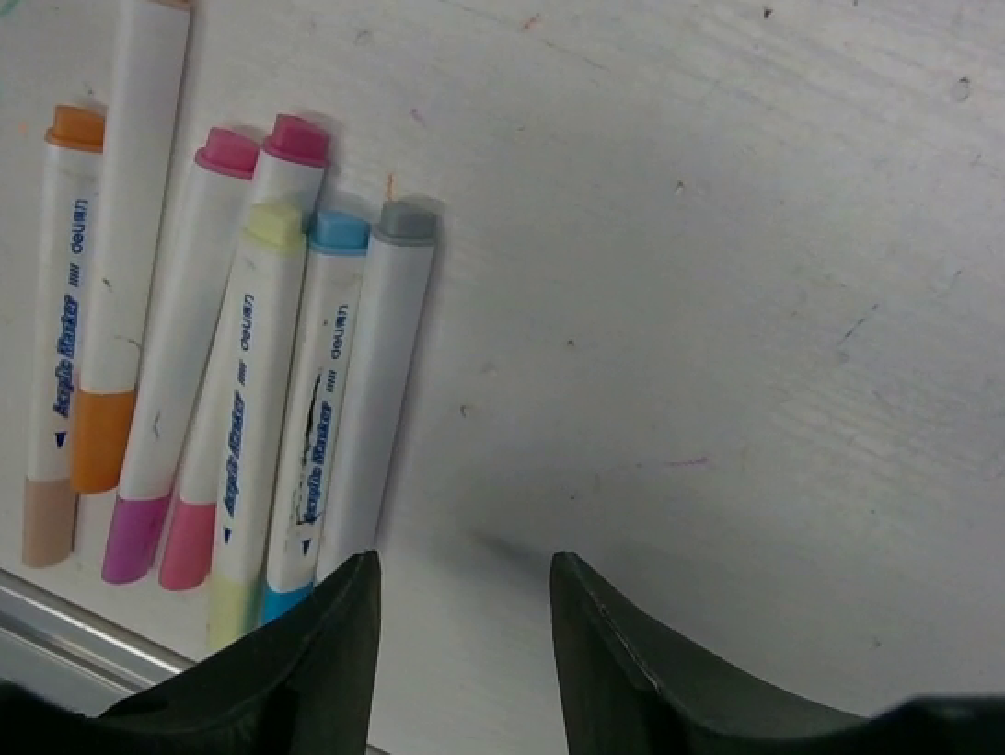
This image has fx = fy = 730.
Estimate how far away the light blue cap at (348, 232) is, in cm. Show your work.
Actual size ≈ 1.1 cm
Edges: (312, 230), (369, 234)
Size in pixels = √((369 - 312)² + (234 - 230)²) = 57 px
Depth = focal length · actual size / size in pixels = 730 · 1.1 / 57 = 14.1 cm
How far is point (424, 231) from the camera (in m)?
0.145
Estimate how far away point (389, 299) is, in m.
0.147
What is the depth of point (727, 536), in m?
0.158
